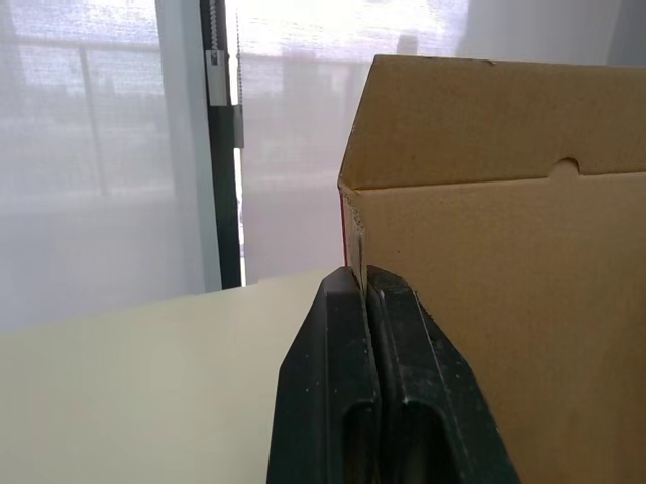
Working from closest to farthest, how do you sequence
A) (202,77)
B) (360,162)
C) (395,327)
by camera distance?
(395,327), (360,162), (202,77)

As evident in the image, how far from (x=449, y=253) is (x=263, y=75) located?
60.2 cm

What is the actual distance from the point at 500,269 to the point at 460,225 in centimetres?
2.1

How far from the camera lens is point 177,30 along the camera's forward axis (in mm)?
558

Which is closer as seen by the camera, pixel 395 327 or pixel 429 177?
pixel 395 327

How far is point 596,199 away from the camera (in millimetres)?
134

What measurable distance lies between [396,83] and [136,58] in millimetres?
583

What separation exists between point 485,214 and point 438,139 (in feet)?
0.096

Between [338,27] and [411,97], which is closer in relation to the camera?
[411,97]

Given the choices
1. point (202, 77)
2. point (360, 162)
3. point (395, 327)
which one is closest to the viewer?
point (395, 327)

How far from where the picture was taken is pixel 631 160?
0.135 metres

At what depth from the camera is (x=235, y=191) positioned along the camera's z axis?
0.668 metres

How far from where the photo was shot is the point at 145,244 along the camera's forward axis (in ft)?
2.098

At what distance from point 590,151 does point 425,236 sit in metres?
0.067

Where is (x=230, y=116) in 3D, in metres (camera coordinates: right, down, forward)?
(-0.148, -0.199, 0.625)

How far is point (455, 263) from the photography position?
0.373 feet

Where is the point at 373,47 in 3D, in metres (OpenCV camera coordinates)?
(0.088, -0.353, 0.716)

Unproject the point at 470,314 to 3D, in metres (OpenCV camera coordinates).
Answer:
(0.043, 0.021, 0.118)

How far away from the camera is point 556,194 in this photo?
12.6 cm

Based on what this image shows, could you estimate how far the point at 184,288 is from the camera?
27.02 inches

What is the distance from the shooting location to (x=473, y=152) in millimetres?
107

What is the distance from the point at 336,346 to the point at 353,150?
48 millimetres

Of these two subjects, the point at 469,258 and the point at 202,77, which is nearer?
the point at 469,258
